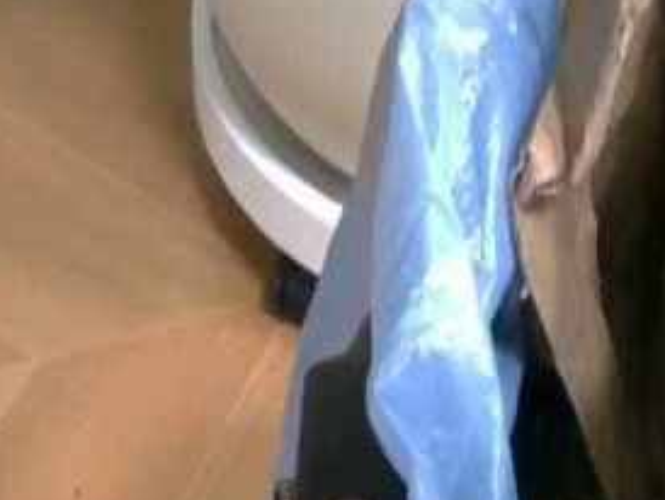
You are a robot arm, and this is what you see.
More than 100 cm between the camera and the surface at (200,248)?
no
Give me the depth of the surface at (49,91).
Approximately 71.3 cm.
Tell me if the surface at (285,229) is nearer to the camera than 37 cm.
no
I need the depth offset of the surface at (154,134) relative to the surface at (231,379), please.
My estimate is 11.7 cm.
